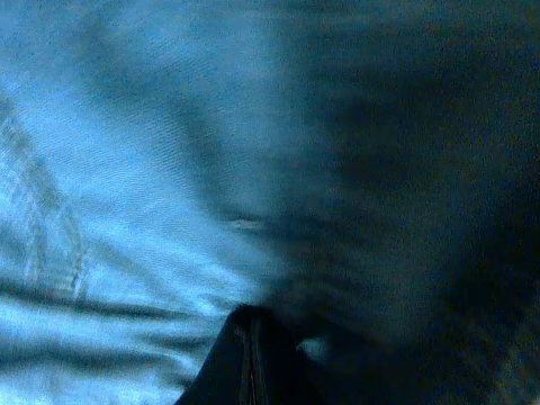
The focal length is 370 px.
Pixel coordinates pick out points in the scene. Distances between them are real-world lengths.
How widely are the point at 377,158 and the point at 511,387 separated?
0.216ft

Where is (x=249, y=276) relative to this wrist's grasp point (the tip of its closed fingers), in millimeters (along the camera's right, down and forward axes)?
(0, -15, 4)

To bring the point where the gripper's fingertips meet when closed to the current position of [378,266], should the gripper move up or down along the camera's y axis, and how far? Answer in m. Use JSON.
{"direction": "up", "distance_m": 0.019}

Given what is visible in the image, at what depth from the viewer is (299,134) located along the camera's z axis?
83 millimetres

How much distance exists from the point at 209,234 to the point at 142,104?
3.7 centimetres

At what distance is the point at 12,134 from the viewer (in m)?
0.098

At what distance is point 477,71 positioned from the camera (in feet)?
0.239

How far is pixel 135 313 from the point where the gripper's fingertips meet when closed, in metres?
0.038

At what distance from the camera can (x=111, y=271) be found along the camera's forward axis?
0.350 ft

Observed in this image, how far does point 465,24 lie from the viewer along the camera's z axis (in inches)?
2.77

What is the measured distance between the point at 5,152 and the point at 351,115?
0.321ft

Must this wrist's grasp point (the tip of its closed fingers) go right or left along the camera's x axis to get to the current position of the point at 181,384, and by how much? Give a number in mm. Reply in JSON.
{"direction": "left", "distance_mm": 22}

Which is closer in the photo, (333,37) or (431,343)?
(333,37)

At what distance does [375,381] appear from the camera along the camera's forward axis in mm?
104

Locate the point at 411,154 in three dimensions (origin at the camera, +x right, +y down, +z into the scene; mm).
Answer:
(31, -10, 81)

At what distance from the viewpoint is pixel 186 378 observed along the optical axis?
0.111 m

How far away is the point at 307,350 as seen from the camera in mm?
105

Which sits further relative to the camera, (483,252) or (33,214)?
(33,214)

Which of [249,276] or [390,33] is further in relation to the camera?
[249,276]

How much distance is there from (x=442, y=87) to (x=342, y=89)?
0.064 feet

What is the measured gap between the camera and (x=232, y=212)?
9.2 cm

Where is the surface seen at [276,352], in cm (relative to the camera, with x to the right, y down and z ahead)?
(0.1, 2.8, 6.8)

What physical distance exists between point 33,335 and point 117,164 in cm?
7.4

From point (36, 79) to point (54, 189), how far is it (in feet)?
0.103

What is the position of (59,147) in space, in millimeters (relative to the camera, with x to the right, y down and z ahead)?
(-58, -15, 96)
